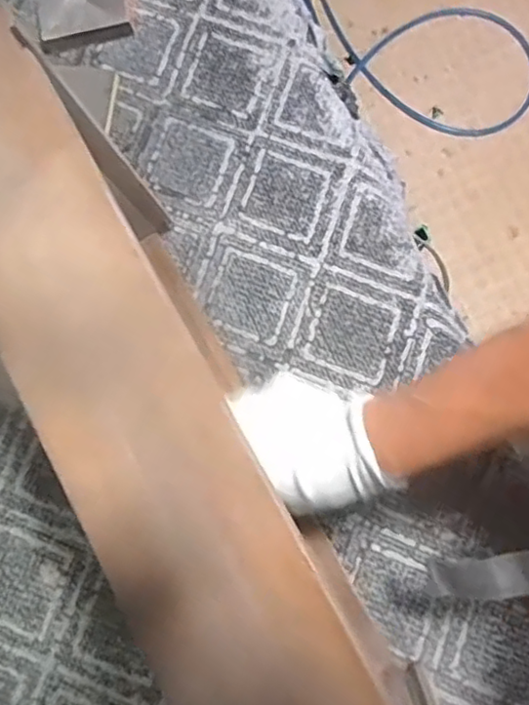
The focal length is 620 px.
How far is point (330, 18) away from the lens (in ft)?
5.053

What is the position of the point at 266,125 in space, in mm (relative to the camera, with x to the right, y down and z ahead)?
(3, -250, 667)

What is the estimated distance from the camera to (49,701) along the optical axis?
0.608 m

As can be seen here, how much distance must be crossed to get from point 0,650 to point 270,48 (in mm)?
675

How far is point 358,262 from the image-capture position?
0.638 m

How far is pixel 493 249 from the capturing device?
56.45 inches

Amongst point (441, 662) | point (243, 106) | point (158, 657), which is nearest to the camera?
point (158, 657)

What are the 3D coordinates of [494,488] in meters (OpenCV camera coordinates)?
(0.222, 0.130, 0.602)

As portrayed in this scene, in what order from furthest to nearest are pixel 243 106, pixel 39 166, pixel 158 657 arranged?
pixel 243 106 > pixel 39 166 > pixel 158 657

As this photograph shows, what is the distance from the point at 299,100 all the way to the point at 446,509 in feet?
1.488

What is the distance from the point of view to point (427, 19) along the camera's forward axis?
148.4 cm

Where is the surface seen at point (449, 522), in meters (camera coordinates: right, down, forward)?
(0.179, 0.162, 0.606)

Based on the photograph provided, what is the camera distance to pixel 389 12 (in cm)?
152.3

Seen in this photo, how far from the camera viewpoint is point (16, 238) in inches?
11.54

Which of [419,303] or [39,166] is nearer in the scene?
[39,166]

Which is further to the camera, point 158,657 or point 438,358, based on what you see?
point 438,358

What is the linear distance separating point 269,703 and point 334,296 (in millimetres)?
429

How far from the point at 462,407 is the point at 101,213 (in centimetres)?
22.9

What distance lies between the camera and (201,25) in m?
0.689

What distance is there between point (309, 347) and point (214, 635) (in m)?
0.390

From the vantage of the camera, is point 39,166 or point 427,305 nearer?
point 39,166

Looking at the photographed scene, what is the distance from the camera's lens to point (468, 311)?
4.554 feet

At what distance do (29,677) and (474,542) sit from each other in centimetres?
43.7
